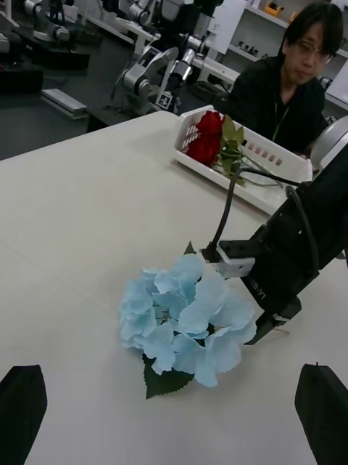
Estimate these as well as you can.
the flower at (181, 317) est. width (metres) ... 0.137
